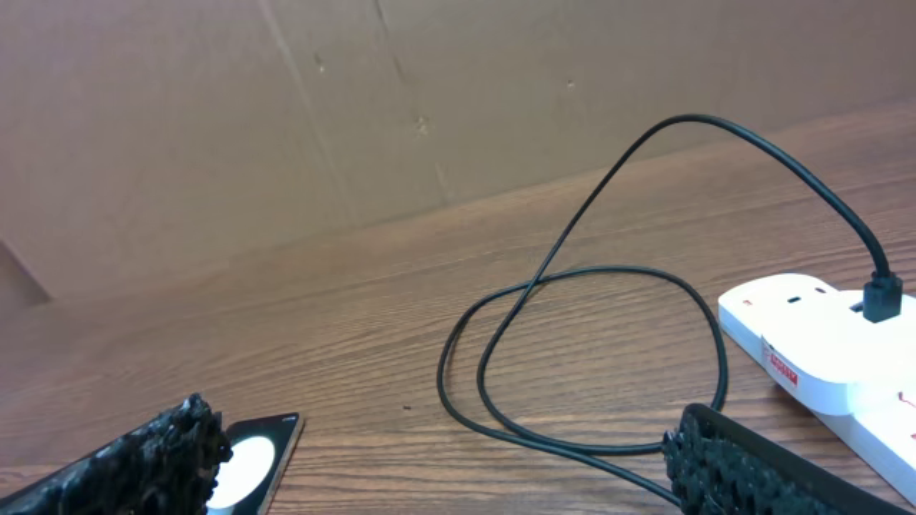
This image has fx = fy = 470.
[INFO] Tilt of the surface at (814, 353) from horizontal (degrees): 14
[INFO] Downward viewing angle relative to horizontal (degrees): 29
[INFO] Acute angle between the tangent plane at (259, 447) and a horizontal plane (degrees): 1
